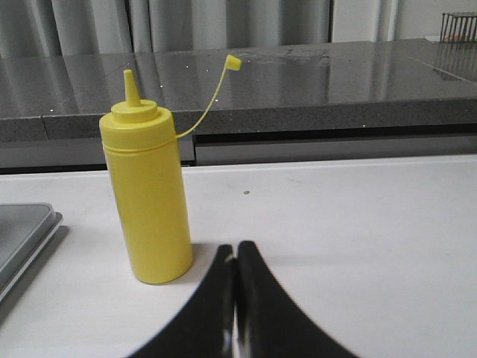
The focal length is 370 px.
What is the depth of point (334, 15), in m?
1.088
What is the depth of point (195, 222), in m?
0.459
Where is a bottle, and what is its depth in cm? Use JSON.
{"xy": [138, 132], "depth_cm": 29.3}
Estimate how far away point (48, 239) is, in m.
0.414
